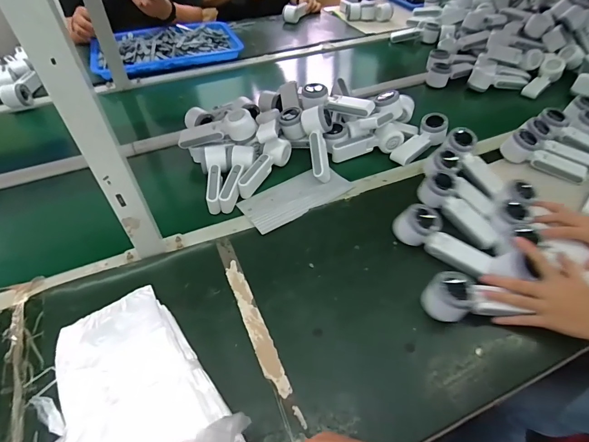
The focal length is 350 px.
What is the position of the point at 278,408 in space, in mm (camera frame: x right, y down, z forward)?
(-20, 238, 442)

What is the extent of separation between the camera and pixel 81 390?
40.8 centimetres

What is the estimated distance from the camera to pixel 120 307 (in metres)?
0.495

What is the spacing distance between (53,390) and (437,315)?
51.0cm

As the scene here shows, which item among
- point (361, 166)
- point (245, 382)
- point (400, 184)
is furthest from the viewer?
point (361, 166)

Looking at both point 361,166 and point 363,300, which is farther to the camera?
point 361,166

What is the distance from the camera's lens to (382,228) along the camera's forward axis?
64.4 cm

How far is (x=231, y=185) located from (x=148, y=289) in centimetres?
25.5

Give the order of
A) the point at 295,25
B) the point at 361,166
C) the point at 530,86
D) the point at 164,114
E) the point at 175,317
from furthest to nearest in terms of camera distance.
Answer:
the point at 295,25
the point at 164,114
the point at 530,86
the point at 361,166
the point at 175,317

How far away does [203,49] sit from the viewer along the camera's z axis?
1.148 m

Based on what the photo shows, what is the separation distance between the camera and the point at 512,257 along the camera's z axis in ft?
1.749

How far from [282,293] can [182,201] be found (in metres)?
0.774

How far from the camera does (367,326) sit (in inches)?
20.43

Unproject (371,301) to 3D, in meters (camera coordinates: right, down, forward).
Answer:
(0.121, 0.125, 0.547)

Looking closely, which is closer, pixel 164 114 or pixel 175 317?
pixel 175 317

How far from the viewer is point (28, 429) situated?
1.389 ft

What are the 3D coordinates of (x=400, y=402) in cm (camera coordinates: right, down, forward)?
(13.6, 23.4, 45.0)

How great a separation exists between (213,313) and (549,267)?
1.644ft

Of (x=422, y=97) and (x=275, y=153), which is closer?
(x=275, y=153)

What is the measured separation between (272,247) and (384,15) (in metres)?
1.228

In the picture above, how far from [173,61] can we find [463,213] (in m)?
0.966

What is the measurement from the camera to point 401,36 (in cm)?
125.6

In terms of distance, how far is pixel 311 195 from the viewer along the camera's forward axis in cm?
70.1
